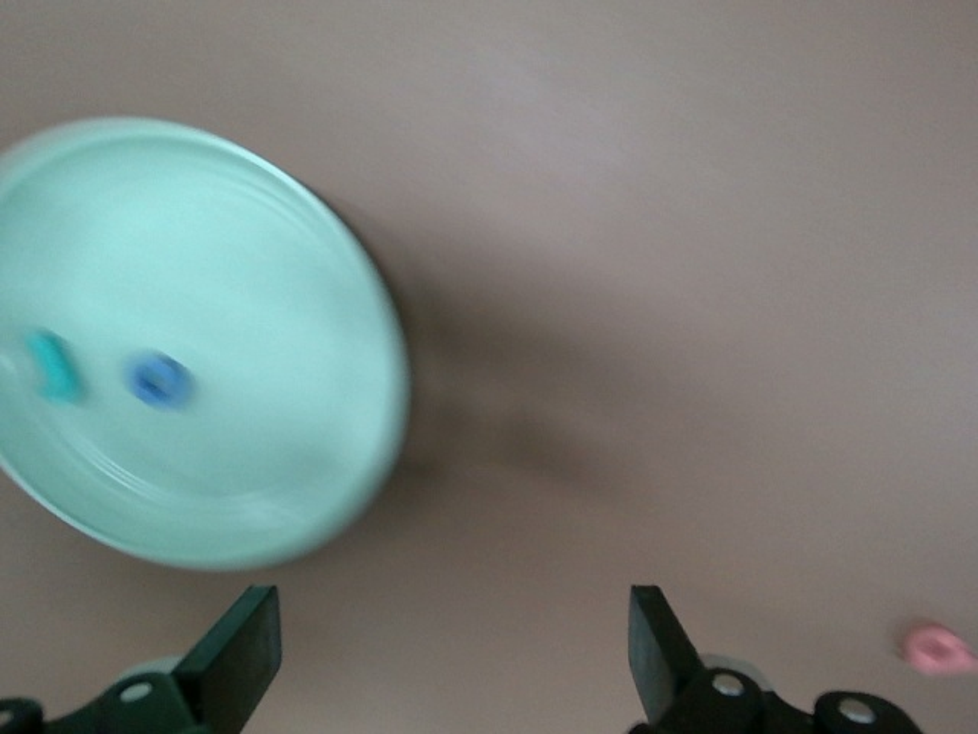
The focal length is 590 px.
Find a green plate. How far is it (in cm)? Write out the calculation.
Location: (158, 245)
Opposite edges: (204, 132), (204, 568)
Size in pixels = 568 − 132 = 436 px
Physical size ≈ 19.8 cm
Depth = focal length × physical size ÷ size in pixels = 590 × 19.8 ÷ 436 = 26.8 cm
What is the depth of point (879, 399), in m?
0.278
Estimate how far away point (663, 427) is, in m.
0.285
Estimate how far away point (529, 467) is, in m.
0.293
